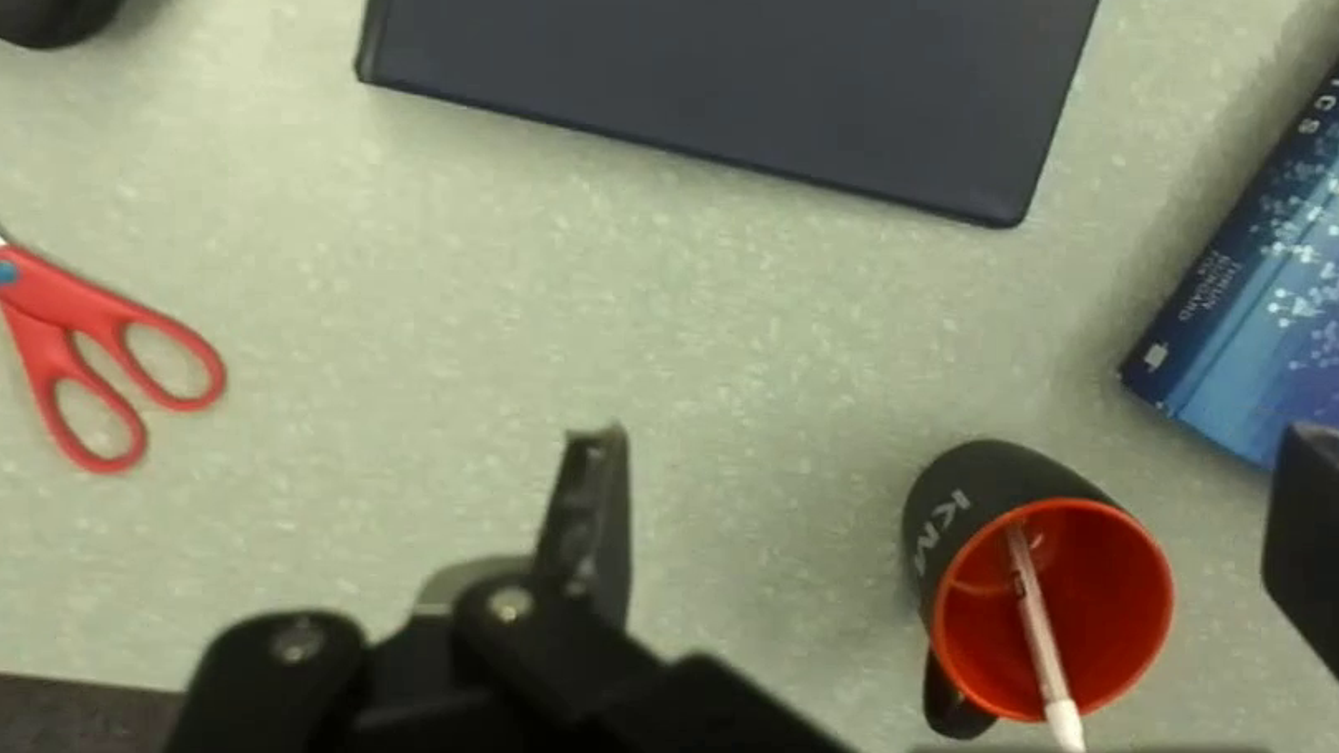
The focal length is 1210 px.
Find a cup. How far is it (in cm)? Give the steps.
Pixel: (995, 485)
Opposite edges: (915, 596), (1166, 561)
Apparent size = √((1166 − 915)² + (596 − 561)²) = 253 px
Real size ≈ 9.2 cm
Depth = focal length × real size / apparent size = 1210 × 9.2 / 253 = 44.0 cm
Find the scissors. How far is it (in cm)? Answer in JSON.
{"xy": [62, 308], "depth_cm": 45.5}
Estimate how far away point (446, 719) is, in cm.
11.2
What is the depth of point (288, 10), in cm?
44.4
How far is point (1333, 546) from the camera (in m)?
0.14
